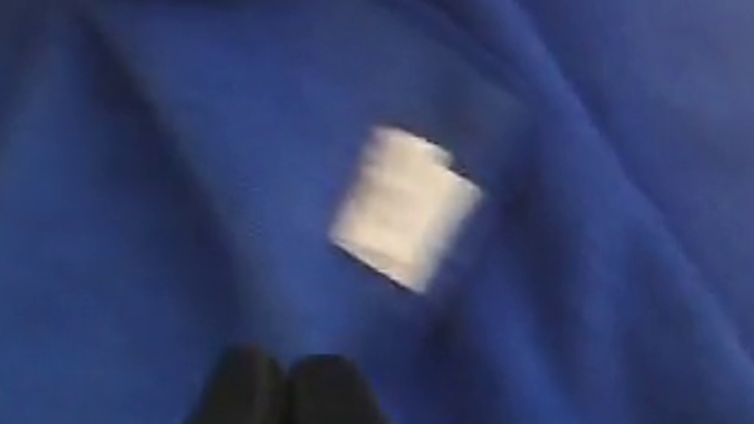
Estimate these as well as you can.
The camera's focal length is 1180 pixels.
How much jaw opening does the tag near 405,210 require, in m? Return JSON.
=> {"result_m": 0.022}
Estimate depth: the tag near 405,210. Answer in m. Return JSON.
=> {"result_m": 0.238}
